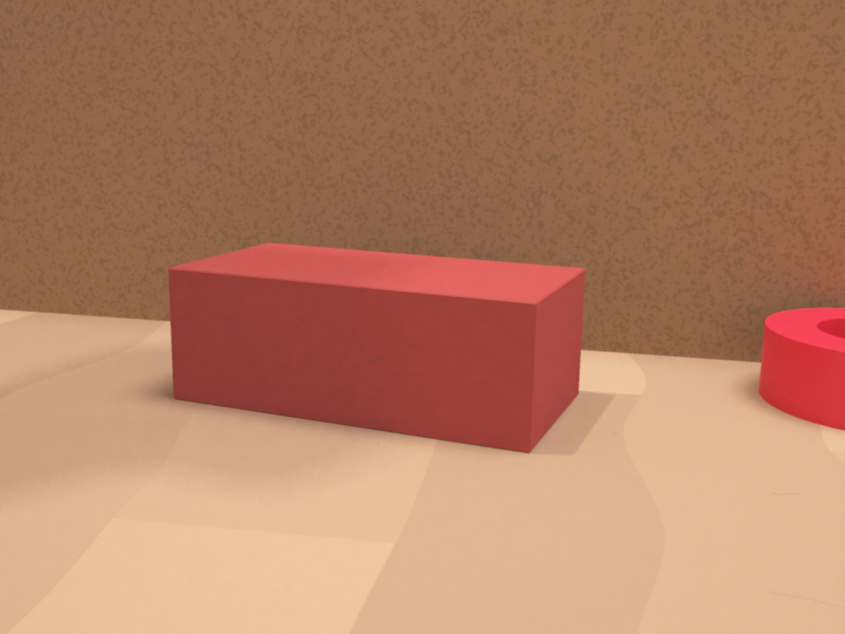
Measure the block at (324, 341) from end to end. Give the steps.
Real size ≈ 10.3 cm
Opposite edges: (170, 329), (580, 362)
Size in the image = √((580 − 170)² + (362 − 329)²) = 411 px
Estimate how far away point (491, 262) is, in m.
0.254
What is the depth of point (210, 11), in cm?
30.4
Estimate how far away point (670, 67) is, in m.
0.279
